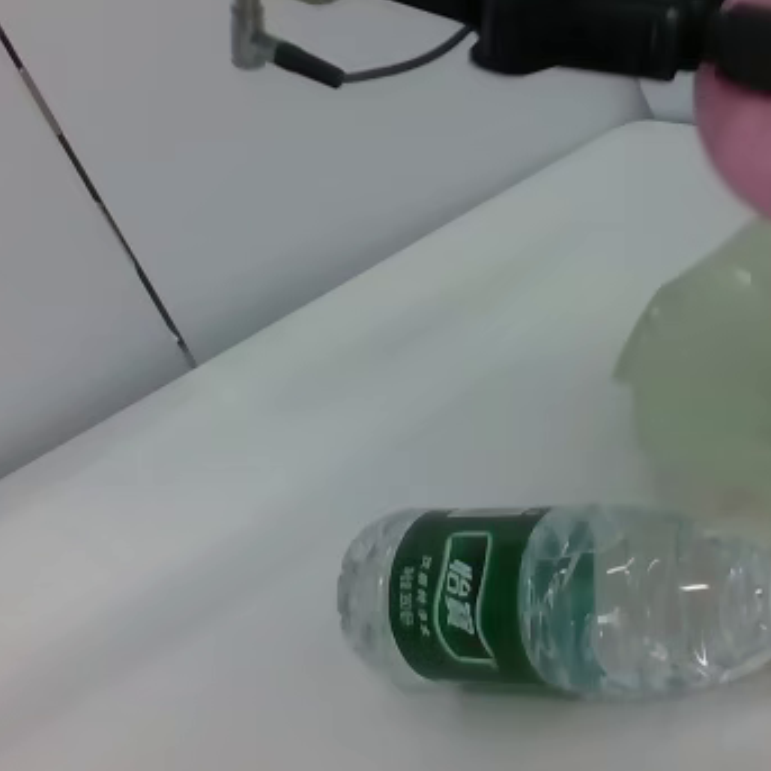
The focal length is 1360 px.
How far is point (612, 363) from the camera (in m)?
0.662
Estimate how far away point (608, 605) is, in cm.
41.6
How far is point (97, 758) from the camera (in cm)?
53.9
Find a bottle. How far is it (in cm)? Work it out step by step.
Position in the image: (590, 601)
Opposite edges: (600, 506), (600, 695)
Size in pixels = 695 - 506 = 189 px
True size ≈ 5.9 cm
Distance = focal length × true size / size in pixels = 1360 × 5.9 / 189 = 42.5 cm
